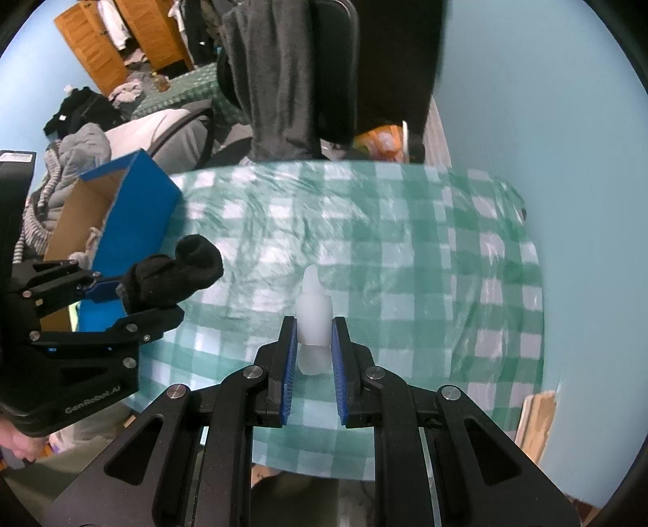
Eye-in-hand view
Tell me how much more distant the spot at pixel (173,347) is than the spot at pixel (519,360). (in inches)
~2.9 in
Estimate the camera's range to the spot at pixel (464,275). (in inches)
~9.6 in
Quick one: the spot at pixel (407,112) nearer the lens than the spot at pixel (400,374)?
nope
How much distance separates the camera from the spot at pixel (146,184) (inches)?
~11.0 in
